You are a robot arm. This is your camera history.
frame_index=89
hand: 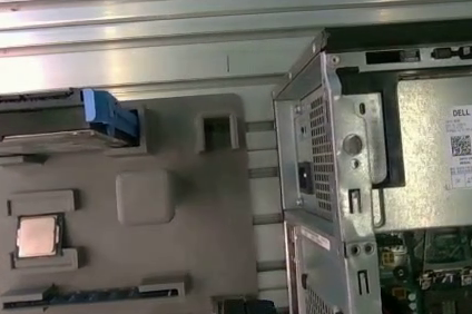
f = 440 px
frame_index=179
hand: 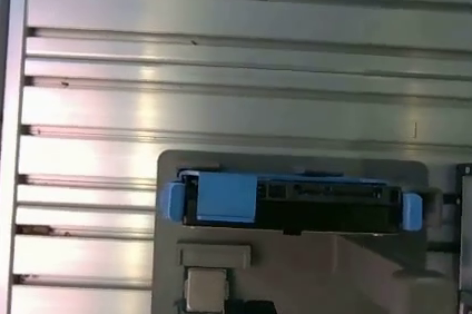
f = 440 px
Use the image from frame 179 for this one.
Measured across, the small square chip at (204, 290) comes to 1.3 inches.
